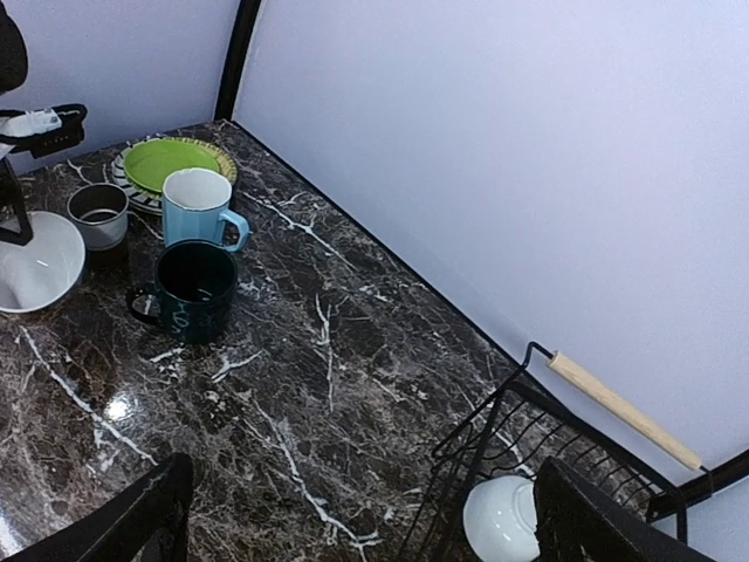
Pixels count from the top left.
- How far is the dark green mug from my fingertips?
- 415 millimeters
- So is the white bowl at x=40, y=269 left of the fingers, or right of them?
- left
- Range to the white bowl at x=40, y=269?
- 306 millimeters
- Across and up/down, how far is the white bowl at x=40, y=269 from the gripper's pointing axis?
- 320 millimeters left, 34 millimeters down
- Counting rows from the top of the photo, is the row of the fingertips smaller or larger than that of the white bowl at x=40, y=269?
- larger
